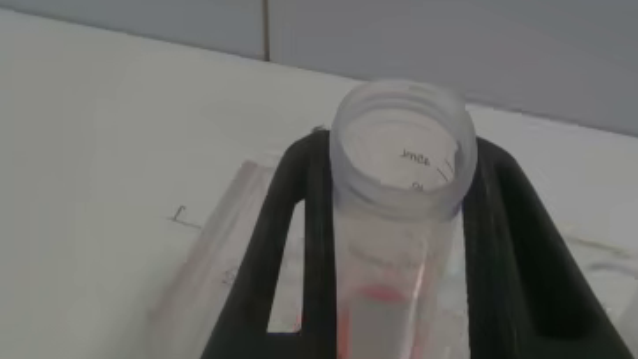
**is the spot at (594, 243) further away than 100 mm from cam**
Yes

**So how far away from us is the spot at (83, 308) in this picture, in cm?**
25.0 cm

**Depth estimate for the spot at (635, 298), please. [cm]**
25.8 cm

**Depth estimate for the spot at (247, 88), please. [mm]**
380 mm

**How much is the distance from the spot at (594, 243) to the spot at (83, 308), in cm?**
24.7 cm

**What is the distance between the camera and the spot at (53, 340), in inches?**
9.4 in

